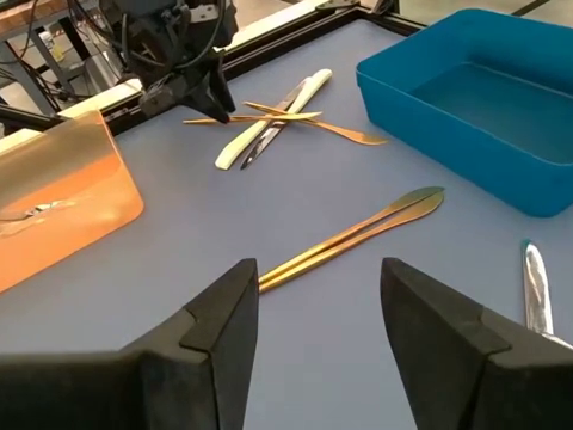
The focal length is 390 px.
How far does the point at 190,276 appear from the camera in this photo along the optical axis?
0.369m

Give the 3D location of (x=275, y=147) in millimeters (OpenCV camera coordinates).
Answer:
(-14, -84, 480)

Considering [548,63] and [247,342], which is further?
[548,63]

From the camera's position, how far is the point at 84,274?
1.324 feet

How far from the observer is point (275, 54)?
654mm

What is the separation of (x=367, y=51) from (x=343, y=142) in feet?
0.745

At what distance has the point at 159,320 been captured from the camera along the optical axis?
0.342 metres

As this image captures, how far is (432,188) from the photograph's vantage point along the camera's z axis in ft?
1.226

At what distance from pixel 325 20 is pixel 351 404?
0.633 meters

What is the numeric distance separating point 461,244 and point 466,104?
0.690ft

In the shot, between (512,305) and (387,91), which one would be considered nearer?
(512,305)

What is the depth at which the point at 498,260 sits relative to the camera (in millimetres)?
306

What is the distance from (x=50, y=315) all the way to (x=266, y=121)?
334mm

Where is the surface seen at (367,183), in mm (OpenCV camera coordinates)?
(84, -33, 400)

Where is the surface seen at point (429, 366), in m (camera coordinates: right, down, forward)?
(0.029, 0.031, 0.078)

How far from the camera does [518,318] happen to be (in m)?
0.273

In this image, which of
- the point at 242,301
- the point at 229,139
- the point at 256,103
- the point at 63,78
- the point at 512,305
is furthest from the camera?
the point at 63,78

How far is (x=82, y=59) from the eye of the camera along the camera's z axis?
3.038 metres

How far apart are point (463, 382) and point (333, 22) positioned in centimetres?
71.4

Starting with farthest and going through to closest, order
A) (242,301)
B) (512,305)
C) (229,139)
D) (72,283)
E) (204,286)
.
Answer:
(229,139) → (72,283) → (204,286) → (512,305) → (242,301)

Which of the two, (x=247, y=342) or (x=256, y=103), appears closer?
(x=247, y=342)

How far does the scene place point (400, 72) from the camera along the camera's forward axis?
0.473m

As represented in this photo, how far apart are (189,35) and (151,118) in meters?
0.241
